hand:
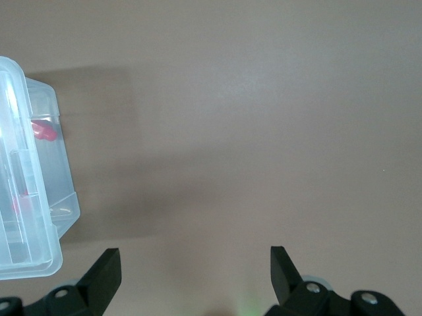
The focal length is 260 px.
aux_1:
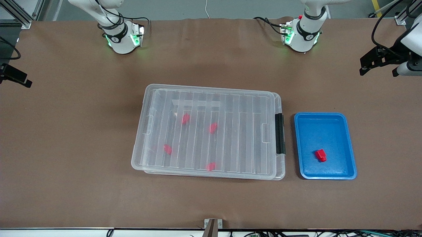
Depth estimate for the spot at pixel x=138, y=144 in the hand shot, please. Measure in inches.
Maybe 24.0 inches.
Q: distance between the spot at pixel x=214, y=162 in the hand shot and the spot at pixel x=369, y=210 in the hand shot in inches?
~16.0 inches
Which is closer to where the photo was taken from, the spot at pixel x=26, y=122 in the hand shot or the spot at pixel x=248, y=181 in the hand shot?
The spot at pixel x=26, y=122 in the hand shot is closer to the camera.
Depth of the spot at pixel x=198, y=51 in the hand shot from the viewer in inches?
The spot at pixel x=198, y=51 in the hand shot sits about 22.6 inches away.
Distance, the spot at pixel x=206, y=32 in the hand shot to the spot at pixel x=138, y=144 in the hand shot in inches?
Approximately 11.9 inches.
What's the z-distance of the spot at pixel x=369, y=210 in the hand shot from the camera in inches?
That's 25.0 inches.
